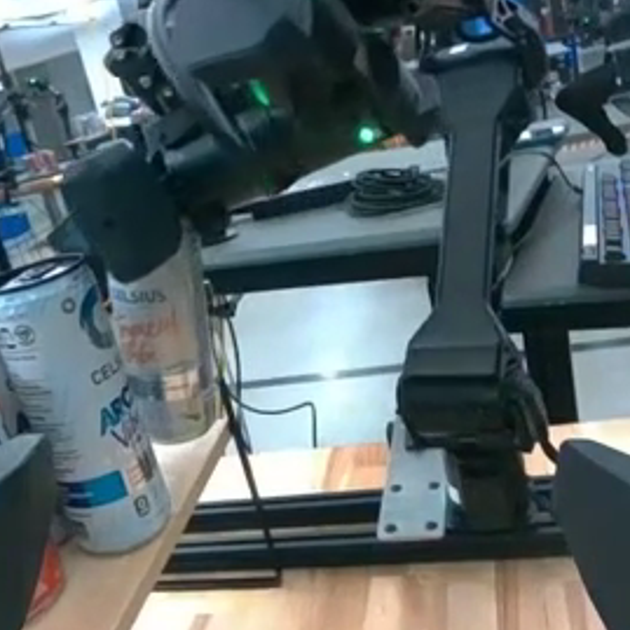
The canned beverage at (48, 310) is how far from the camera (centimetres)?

36.6 cm

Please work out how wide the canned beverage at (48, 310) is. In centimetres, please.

5.0 cm

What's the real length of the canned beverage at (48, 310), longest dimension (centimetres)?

15.8 cm

